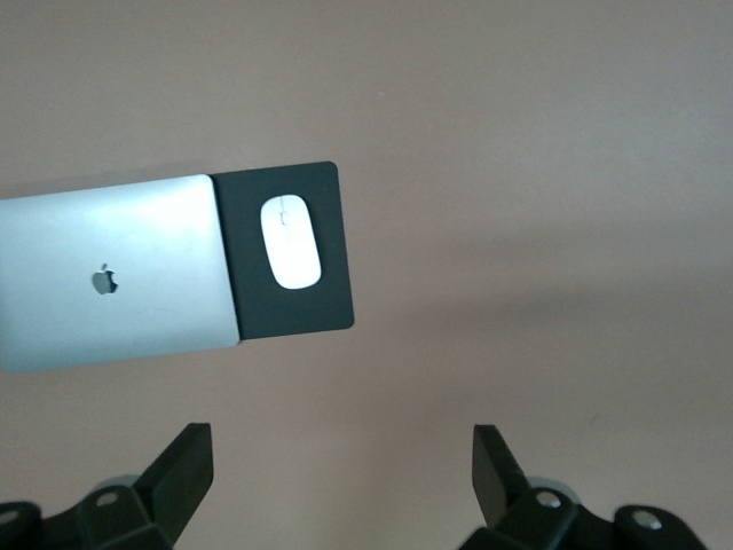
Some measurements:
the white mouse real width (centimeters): 6.1
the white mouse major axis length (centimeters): 11.3
